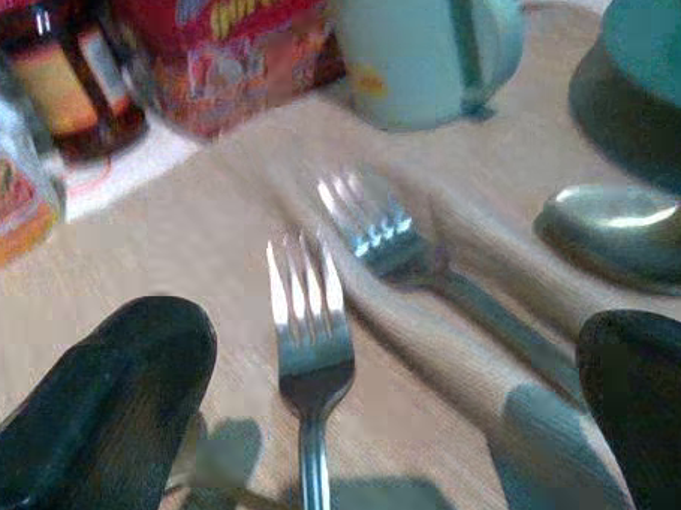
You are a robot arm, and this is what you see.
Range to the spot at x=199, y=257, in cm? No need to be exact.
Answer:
From the viewpoint of this photo, the spot at x=199, y=257 is 27 centimetres away.
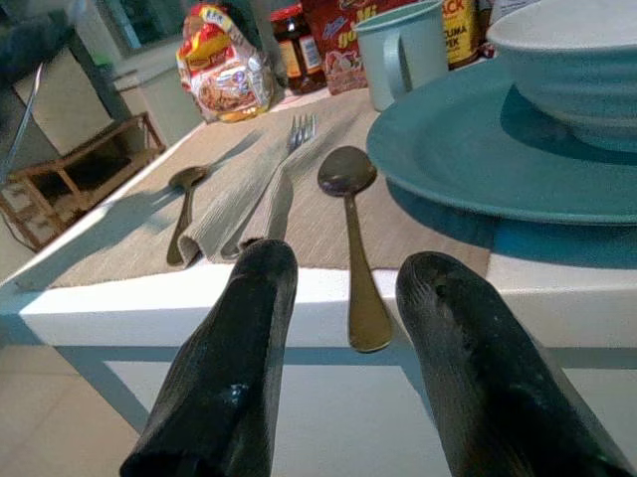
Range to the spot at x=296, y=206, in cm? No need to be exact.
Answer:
From the viewpoint of this photo, the spot at x=296, y=206 is 27 centimetres away.
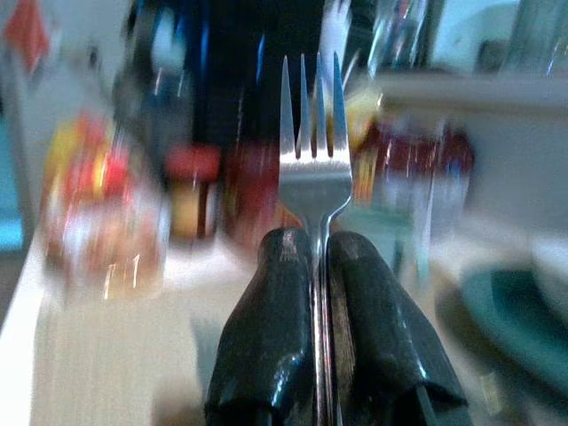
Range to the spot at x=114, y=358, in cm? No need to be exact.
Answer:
From the viewpoint of this photo, the spot at x=114, y=358 is 26 centimetres away.
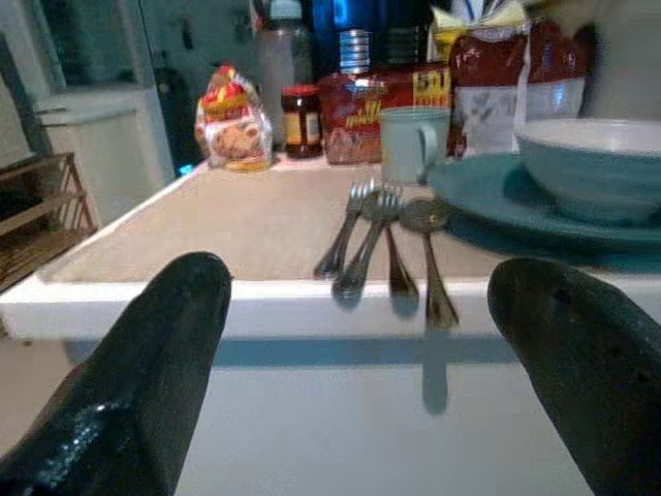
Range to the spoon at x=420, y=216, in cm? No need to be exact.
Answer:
From the viewpoint of this photo, the spoon at x=420, y=216 is 37 centimetres away.
